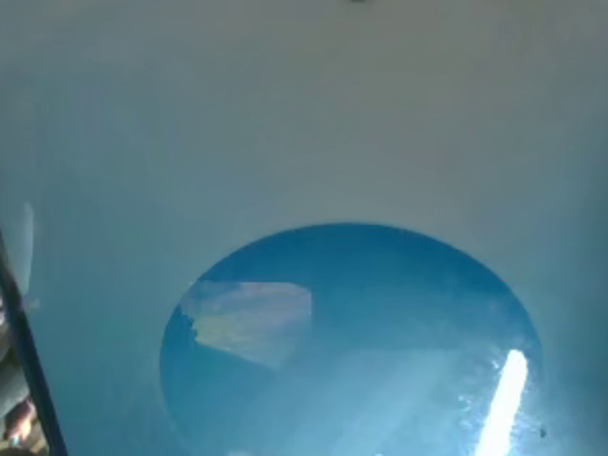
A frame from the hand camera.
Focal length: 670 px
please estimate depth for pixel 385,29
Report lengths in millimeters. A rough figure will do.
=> 67mm
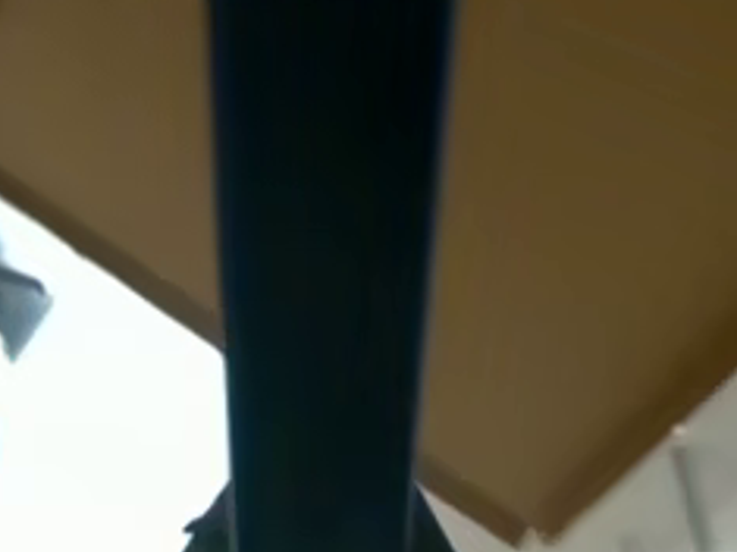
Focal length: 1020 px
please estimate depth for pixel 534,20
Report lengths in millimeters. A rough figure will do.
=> 900mm
